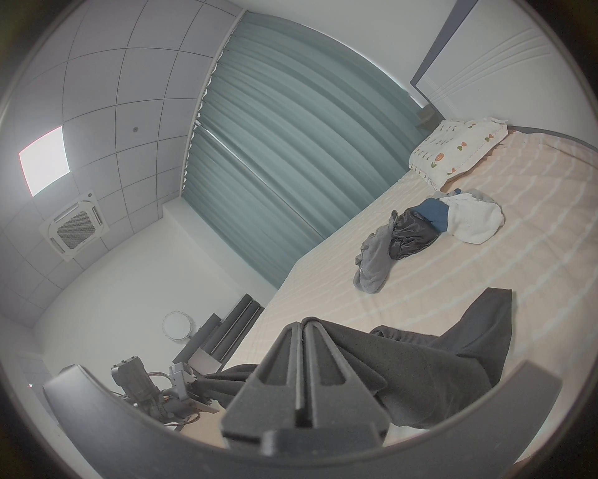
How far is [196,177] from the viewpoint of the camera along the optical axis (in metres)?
2.396

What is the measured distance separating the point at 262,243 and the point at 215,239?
3.506 ft

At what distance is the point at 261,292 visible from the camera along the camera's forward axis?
2913mm

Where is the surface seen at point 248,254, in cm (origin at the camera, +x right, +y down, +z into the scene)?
(-92.3, 25.8, 286.8)

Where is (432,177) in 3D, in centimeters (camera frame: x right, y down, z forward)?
(57.4, -26.7, 53.8)

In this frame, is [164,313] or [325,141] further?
[164,313]

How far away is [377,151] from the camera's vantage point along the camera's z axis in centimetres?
127.5

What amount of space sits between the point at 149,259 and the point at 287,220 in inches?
103.54

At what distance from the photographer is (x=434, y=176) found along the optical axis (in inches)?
20.48

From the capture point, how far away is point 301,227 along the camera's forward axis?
6.802ft

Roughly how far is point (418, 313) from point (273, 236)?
217.2 centimetres

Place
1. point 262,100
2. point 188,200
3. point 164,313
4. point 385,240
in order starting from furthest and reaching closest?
point 188,200 > point 164,313 > point 262,100 > point 385,240

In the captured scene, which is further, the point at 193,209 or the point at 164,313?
the point at 193,209

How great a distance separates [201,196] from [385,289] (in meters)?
3.089

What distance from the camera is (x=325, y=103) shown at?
47.66 inches

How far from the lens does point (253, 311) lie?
8.594ft

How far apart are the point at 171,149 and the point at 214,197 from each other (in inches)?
41.23

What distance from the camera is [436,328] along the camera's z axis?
0.772 feet

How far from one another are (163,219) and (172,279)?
1.311m

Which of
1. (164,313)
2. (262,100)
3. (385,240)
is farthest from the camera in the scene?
(164,313)

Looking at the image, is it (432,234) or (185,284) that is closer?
(432,234)

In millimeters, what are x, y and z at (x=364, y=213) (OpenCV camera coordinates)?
(515, -203, 1196)

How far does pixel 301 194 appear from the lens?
1835 millimetres
